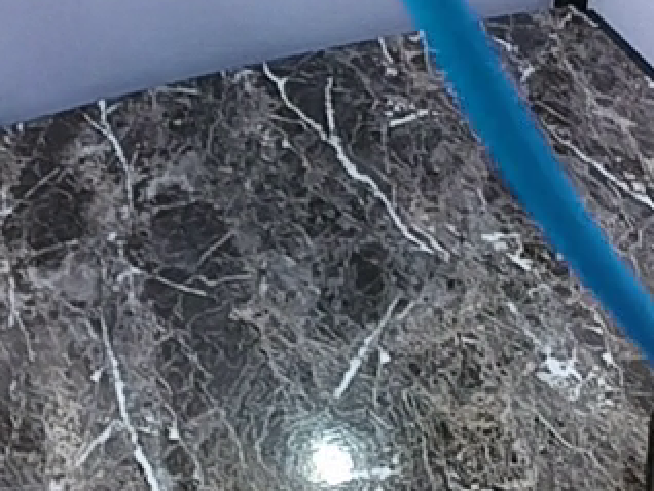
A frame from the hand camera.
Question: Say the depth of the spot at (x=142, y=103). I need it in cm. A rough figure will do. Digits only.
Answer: 63

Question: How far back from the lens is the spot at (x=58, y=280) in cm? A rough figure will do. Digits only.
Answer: 50

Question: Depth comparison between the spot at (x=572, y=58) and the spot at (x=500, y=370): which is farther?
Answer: spot at (x=572, y=58)

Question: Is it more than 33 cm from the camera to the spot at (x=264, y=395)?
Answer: Yes.

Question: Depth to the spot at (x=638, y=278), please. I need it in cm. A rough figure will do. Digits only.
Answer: 47

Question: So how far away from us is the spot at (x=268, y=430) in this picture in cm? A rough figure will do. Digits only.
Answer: 41

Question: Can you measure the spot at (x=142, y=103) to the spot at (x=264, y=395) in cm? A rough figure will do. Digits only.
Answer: 33

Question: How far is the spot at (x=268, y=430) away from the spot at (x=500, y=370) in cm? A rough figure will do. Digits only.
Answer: 15

